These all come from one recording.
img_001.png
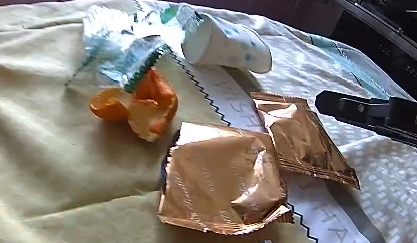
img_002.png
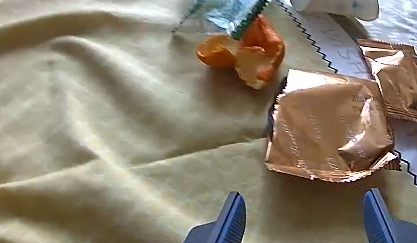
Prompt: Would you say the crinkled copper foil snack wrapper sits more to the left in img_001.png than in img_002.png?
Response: yes

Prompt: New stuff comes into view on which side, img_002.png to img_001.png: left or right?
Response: right

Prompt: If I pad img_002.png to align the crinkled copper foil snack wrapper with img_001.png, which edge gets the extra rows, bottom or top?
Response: top

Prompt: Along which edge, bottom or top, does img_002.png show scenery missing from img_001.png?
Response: bottom

